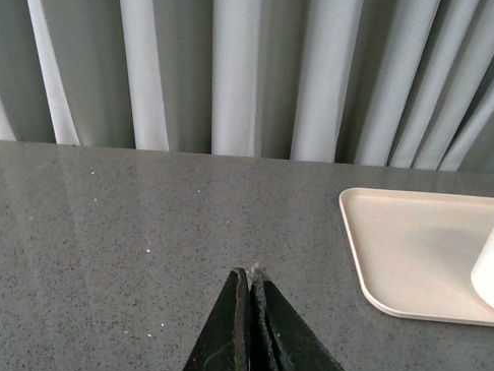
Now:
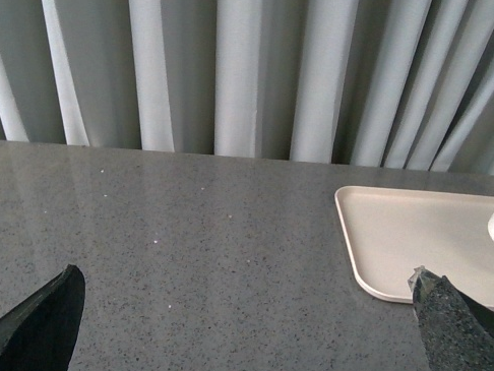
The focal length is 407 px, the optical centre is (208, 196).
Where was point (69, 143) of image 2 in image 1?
[58, 142]
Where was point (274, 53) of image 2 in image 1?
[275, 47]
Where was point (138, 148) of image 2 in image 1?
[131, 147]
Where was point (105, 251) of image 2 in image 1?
[93, 262]
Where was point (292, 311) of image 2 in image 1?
hidden
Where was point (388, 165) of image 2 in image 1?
[395, 164]
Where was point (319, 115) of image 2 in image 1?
[322, 112]
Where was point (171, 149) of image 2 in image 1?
[165, 148]
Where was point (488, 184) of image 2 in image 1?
out of view
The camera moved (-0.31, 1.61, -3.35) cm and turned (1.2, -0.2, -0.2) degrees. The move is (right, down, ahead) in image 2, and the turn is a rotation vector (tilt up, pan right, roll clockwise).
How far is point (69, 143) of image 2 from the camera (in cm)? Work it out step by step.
In image 1: (58, 142)
Lens distortion: small
With the camera's turn undone = (58, 142) rotated by (-1.2, 0.2, 0.2) degrees = (60, 150)
Shift in x = 60 - 69 = -9 px, too small to triangulate
Depth by eye ≈ 73.3 cm
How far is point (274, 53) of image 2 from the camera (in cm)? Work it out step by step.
In image 1: (275, 47)
Lens distortion: small
With the camera's turn undone = (275, 47) rotated by (-1.2, 0.2, 0.2) degrees = (276, 57)
Shift in y = 57 - 53 = 4 px, too small to triangulate
Depth by eye ≈ 61.2 cm
